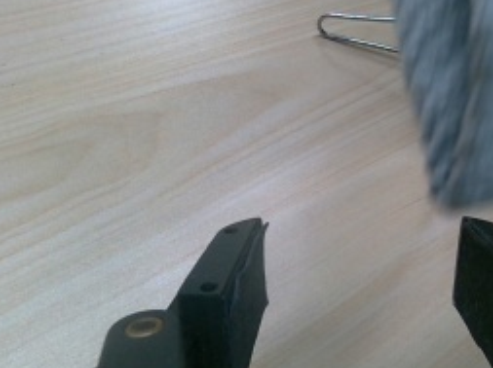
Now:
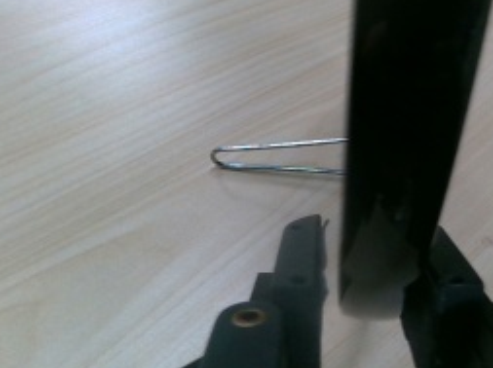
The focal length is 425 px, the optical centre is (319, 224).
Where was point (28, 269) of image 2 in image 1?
[150, 85]
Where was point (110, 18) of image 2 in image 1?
out of view
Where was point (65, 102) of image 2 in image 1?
out of view
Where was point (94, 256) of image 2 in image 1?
[208, 86]
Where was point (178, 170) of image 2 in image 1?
[284, 30]
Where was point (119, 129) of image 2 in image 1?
out of view
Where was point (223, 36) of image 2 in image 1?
out of view
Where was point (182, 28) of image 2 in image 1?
out of view
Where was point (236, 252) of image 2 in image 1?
[332, 108]
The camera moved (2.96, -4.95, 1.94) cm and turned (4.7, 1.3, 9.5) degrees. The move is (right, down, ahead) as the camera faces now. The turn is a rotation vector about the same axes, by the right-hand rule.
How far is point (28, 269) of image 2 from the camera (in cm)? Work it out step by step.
Match in image 1: (150, 85)
Lens distortion: small
Corrected for the turn = (150, 85) rotated by (-4.7, -1.3, -9.5) degrees = (125, 151)
Disparity in y = 151 - 269 = -118 px
Pixels from centre = 151 - 224 = -73 px
Depth = (focal length · move down - pixels from centre · move ahead) / disparity = (425 · (-4.95) - (-73) · 1.94) / (-118) = (-2103.75 - (-141.62)) / (-118) = -1962.13 / (-118) = 16.6 cm
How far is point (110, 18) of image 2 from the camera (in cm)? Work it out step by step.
Match in image 1: out of view, so can't triangulate
Depth ≈ 24.1 cm
